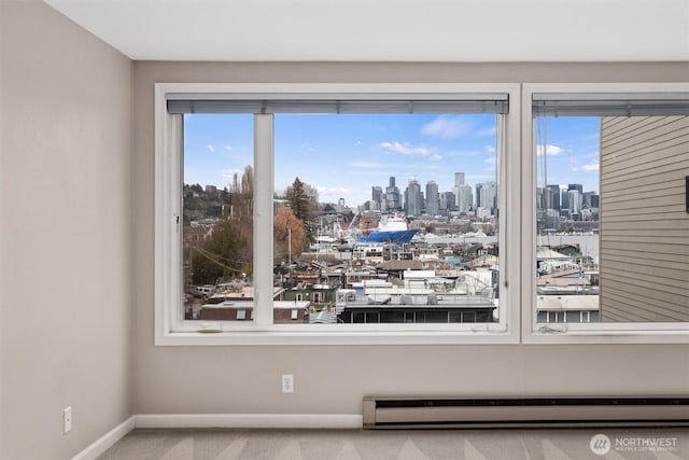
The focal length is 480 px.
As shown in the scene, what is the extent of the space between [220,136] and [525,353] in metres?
2.62

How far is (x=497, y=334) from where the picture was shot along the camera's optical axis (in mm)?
3307

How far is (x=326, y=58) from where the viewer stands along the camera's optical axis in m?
3.23

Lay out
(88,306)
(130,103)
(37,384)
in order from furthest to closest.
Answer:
(130,103) → (88,306) → (37,384)

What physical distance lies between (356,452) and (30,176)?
2.33m

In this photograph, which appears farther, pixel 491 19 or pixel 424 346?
pixel 424 346

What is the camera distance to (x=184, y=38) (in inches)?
113

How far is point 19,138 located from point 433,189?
8.17 feet

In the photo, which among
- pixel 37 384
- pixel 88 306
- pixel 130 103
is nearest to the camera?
pixel 37 384

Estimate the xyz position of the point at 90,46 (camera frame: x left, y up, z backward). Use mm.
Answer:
(1469, 1061, -2809)

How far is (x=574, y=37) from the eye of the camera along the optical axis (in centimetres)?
283

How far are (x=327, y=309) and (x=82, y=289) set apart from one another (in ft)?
5.19

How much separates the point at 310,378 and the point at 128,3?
2469 mm

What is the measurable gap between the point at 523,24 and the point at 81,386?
318 cm

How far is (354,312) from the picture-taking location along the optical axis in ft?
11.4

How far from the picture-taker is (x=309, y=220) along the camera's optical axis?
11.5 feet

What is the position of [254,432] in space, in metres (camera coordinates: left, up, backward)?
(0.60, -1.34, -3.21)

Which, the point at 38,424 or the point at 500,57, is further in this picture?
the point at 500,57

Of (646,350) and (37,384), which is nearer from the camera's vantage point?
(37,384)

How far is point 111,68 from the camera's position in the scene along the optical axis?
3039 mm

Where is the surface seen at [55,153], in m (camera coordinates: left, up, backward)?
(1.49, 0.39, -2.50)

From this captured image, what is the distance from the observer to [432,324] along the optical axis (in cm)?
344

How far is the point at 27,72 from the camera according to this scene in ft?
7.51
